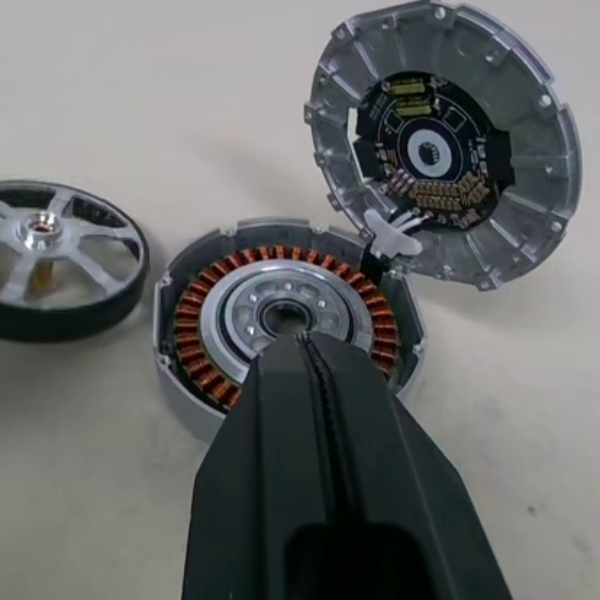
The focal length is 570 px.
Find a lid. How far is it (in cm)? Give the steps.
Position in the image: (447, 144)
Opposite edges: (399, 6), (493, 288)
Apparent span = √((493 − 399)² + (288 − 6)²) = 297 px
Actual span ≈ 8.9 cm
Distance from the camera = focal length × actual span ÷ apparent span = 570 × 8.9 ÷ 297 = 17.1 cm
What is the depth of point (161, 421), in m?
0.20
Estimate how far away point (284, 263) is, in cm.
21.6
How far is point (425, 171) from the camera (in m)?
0.18
